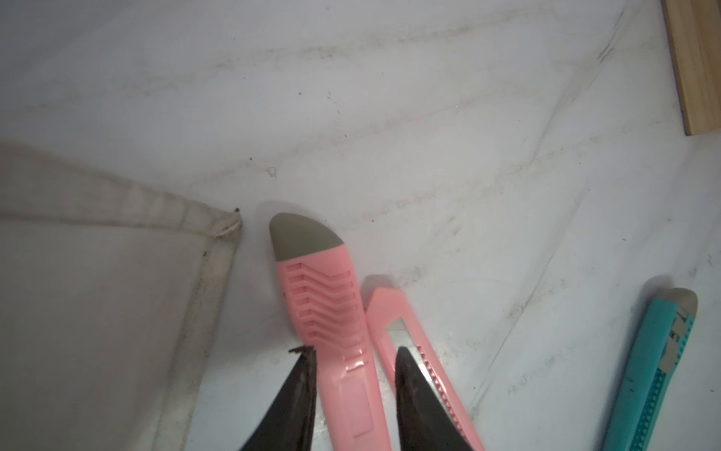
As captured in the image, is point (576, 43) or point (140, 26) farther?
point (576, 43)

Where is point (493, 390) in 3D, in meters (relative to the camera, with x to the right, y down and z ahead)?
(0.082, 0.096, 0.151)

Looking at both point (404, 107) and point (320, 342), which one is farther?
point (404, 107)

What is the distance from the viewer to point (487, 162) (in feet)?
0.52

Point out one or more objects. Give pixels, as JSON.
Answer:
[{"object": "grey end cap", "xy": [303, 238]}]

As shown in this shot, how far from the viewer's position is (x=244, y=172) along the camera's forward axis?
0.397ft

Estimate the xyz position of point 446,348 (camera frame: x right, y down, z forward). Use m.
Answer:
(0.051, 0.069, 0.144)

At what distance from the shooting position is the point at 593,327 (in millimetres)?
174

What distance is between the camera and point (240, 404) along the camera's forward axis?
0.12 meters

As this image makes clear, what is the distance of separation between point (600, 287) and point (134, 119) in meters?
0.29

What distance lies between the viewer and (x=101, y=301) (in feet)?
0.34

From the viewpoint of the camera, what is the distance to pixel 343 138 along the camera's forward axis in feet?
0.44

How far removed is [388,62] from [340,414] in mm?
166

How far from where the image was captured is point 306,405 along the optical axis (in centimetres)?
7.8

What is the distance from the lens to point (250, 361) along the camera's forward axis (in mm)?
119

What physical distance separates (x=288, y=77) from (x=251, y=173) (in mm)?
50

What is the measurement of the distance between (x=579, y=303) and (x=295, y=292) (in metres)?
0.19
